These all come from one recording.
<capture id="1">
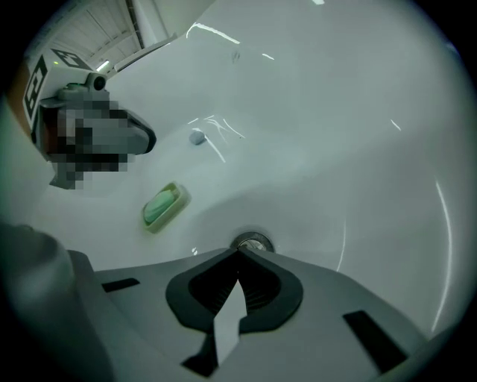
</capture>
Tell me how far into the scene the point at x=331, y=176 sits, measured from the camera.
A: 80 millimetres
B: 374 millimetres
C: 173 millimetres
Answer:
C
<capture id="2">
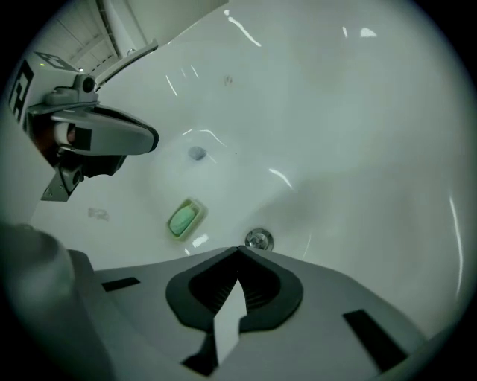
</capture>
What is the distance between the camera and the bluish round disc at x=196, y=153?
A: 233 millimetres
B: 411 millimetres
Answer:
B
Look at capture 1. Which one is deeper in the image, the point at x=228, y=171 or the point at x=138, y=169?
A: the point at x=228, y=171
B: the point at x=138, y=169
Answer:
B
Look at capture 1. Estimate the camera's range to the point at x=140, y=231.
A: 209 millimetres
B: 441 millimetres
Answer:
A
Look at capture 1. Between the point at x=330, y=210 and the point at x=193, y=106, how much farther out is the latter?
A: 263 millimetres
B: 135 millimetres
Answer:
A
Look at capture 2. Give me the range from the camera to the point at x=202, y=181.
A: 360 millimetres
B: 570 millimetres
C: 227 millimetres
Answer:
A
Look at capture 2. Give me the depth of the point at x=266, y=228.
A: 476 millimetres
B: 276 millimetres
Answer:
B
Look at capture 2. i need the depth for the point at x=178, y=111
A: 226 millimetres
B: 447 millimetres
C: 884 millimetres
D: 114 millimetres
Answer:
B
